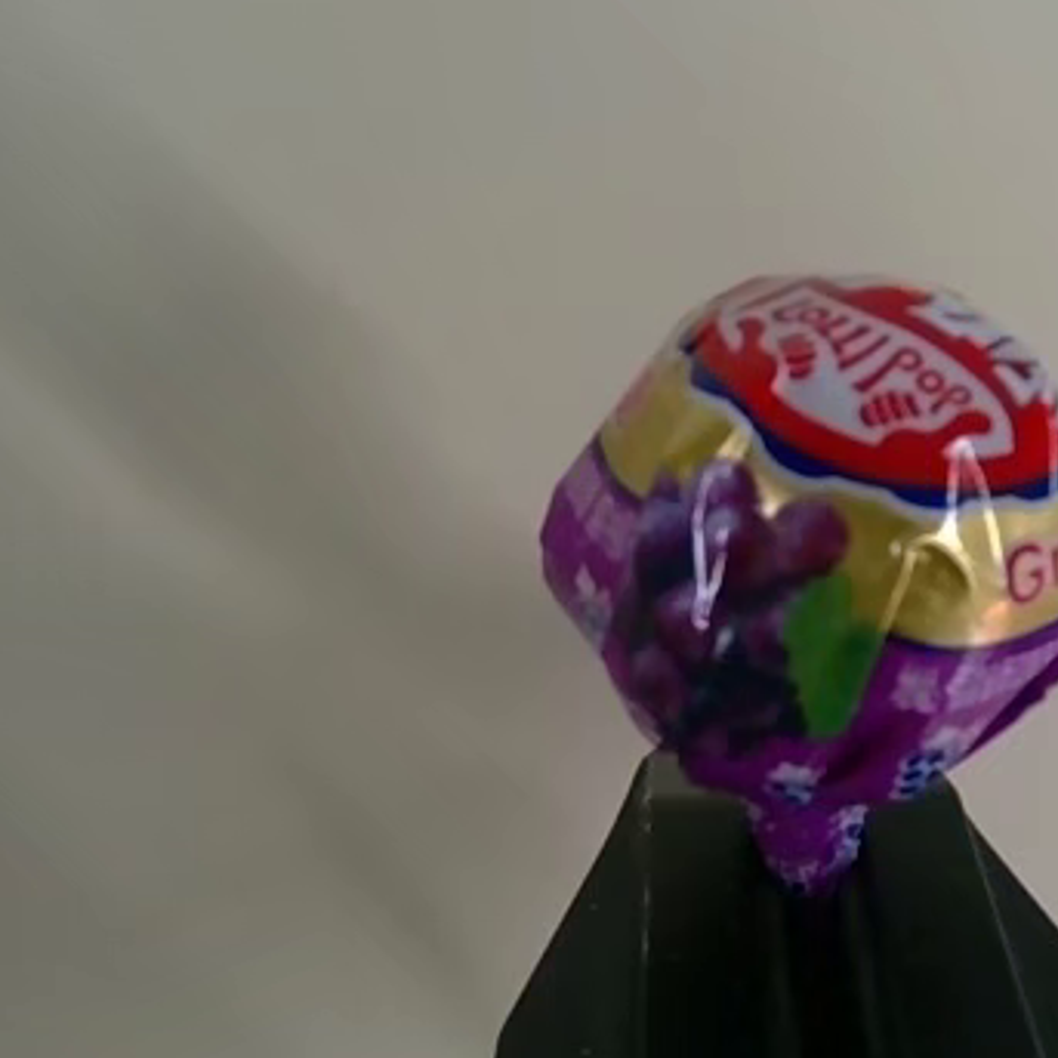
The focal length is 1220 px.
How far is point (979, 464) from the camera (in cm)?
6.3
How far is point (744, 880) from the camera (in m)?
0.073
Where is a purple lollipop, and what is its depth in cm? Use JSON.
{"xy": [828, 541], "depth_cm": 6.2}
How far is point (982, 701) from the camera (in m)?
0.065
